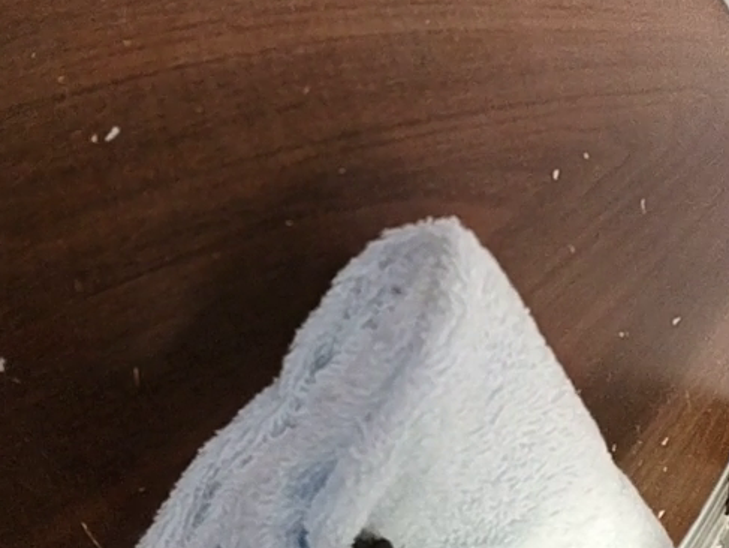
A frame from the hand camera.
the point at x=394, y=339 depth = 3in
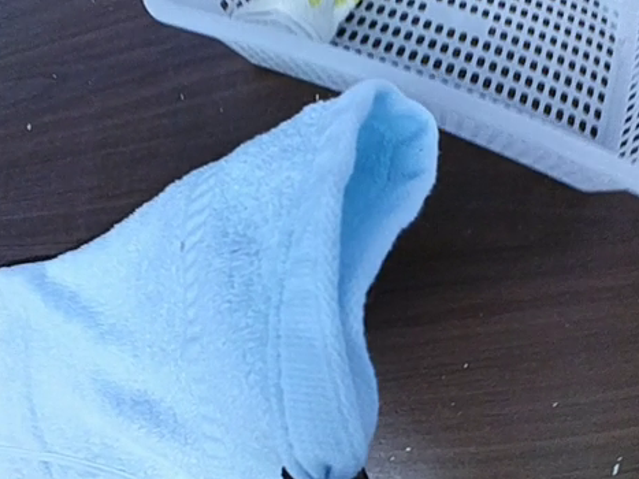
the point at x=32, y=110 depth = 14in
